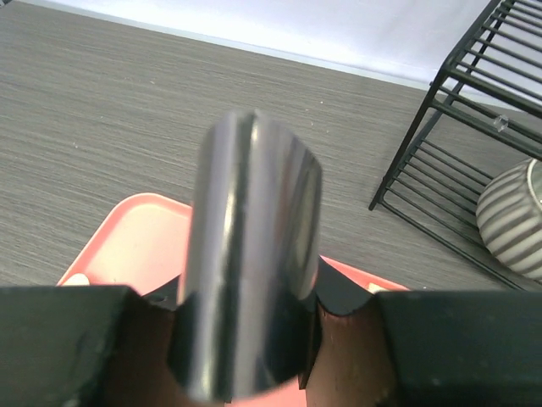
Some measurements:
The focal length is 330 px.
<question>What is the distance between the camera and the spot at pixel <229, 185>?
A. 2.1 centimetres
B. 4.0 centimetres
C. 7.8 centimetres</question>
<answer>C. 7.8 centimetres</answer>
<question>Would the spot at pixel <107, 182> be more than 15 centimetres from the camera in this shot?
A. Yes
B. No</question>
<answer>A. Yes</answer>
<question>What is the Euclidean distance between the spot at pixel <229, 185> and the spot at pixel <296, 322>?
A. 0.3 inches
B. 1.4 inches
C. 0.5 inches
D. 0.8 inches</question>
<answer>B. 1.4 inches</answer>
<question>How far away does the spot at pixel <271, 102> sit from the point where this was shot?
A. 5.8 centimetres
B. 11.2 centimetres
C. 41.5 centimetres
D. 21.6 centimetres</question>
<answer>C. 41.5 centimetres</answer>
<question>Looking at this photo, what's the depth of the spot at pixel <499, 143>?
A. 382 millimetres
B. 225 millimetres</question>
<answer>A. 382 millimetres</answer>
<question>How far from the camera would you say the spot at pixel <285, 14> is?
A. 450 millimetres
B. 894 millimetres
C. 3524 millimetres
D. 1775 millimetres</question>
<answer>A. 450 millimetres</answer>
